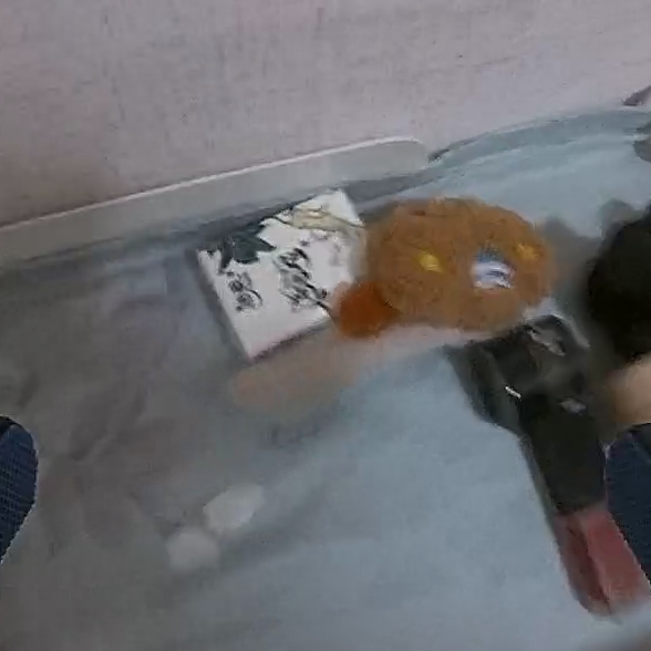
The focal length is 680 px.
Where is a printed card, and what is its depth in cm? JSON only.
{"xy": [276, 281], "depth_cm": 27.4}
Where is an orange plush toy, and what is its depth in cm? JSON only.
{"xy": [448, 256], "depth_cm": 23.0}
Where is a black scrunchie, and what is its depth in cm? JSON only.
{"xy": [647, 276], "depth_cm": 23.6}
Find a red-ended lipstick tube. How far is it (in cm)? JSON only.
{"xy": [566, 464], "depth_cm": 22.8}
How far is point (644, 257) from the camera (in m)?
0.236
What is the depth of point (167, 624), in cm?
22.0
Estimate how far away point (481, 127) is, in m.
0.275
